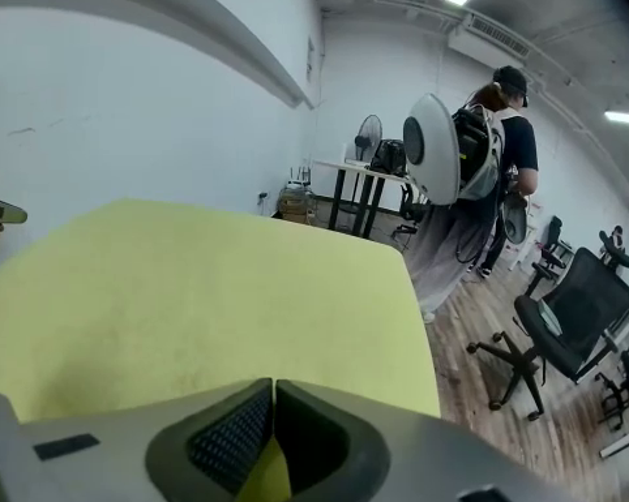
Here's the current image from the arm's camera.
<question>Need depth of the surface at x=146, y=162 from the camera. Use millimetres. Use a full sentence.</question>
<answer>The camera is separated from the surface at x=146, y=162 by 538 mm.</answer>
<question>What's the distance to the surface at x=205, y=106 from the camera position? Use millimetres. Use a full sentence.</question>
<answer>The camera is separated from the surface at x=205, y=106 by 773 mm.</answer>
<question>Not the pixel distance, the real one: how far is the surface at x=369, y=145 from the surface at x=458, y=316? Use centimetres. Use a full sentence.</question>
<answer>The surface at x=369, y=145 and the surface at x=458, y=316 are 235.7 cm apart.</answer>
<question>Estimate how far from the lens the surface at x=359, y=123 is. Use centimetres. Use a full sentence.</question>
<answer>Along the camera's viewing axis, the surface at x=359, y=123 is 271.8 cm out.</answer>
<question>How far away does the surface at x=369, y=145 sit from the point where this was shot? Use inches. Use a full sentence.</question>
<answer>The z-distance from the camera to the surface at x=369, y=145 is 103.9 in.</answer>
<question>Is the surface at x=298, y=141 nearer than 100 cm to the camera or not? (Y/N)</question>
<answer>N</answer>
